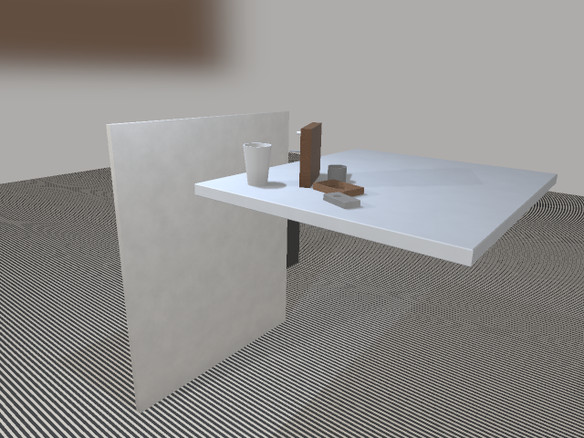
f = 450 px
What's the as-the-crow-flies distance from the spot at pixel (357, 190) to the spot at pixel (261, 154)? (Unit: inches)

9.4

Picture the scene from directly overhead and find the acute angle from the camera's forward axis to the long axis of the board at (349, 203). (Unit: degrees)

30

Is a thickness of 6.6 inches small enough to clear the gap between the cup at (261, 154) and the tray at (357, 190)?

no

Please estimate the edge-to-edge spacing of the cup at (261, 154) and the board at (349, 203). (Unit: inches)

7.0

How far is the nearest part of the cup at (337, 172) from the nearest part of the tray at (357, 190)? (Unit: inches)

0.9

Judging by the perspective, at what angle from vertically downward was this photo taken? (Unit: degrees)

72

